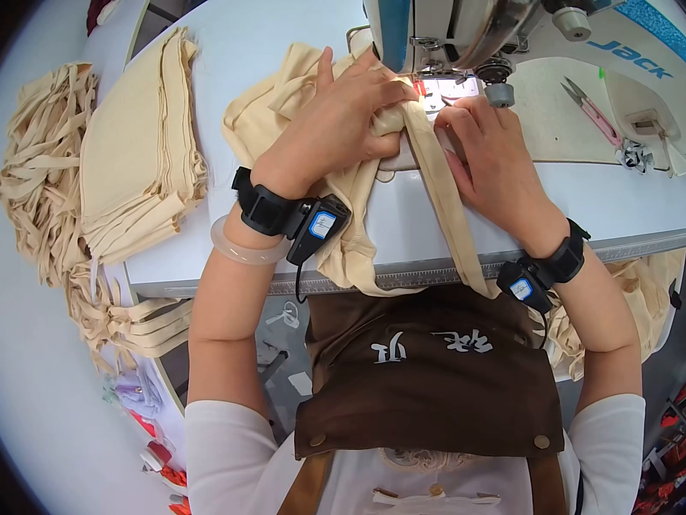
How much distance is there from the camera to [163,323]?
437 mm

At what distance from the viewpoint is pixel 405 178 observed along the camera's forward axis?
0.812ft

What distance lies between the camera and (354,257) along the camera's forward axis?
0.892 feet

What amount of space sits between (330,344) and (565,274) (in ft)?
1.18

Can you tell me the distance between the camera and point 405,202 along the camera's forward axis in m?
0.25

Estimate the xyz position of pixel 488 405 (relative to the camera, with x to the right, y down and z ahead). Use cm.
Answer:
(11.1, 11.7, 15.9)

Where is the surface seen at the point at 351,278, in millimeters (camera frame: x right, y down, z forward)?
(8, 21, 264)

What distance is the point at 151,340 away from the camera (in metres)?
0.41

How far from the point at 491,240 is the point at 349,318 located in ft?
0.86

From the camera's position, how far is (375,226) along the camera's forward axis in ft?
0.87

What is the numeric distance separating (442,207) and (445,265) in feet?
0.22

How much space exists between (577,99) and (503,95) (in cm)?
21.0

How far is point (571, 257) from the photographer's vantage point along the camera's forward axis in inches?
6.67

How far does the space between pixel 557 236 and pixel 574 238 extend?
2.3 cm

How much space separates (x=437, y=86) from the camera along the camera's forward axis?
21.7 cm

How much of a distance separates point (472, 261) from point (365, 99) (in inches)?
7.17

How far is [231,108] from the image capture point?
0.795 ft

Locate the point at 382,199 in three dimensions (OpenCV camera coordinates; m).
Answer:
(0.039, -0.057, 0.257)
